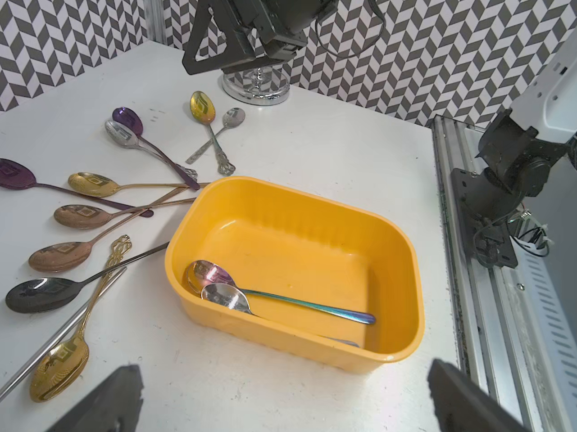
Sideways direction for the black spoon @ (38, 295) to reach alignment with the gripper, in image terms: right.
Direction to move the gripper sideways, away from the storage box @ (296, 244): left.
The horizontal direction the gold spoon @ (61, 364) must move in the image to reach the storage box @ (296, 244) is right.
